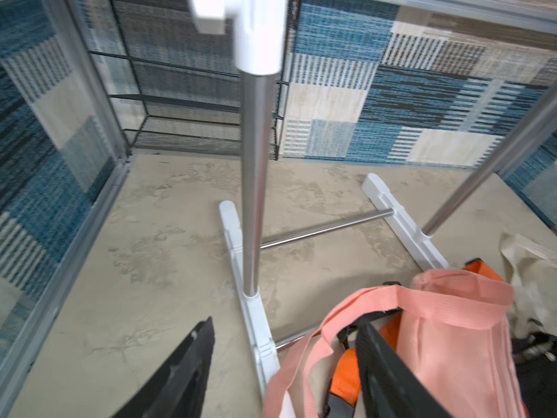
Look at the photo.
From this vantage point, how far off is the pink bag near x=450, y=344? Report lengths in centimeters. 31.2 centimeters
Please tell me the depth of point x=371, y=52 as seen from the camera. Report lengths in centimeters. 50.8 centimeters
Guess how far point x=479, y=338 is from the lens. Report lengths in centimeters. 30.2 centimeters
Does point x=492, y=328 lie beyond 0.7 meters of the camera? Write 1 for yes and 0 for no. 0
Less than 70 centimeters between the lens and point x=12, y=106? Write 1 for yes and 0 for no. 1
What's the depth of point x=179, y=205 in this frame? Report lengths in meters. 0.528 meters
